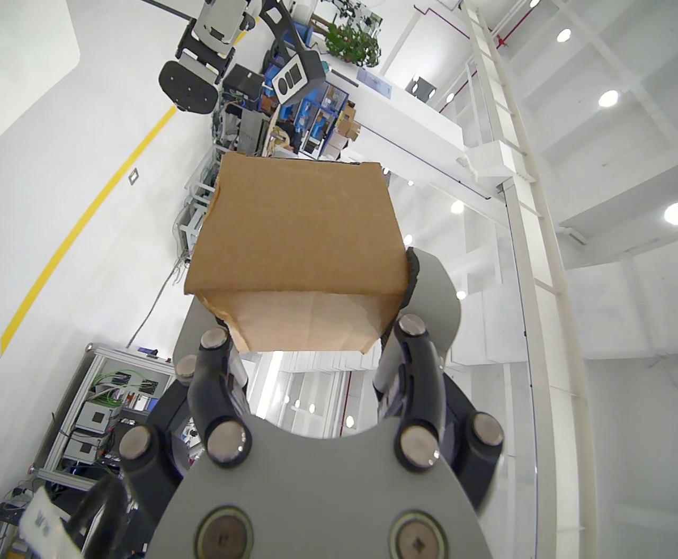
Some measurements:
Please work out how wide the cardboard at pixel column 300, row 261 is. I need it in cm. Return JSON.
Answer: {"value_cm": 7.9}
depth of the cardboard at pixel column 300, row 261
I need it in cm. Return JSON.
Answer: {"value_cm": 9.4}
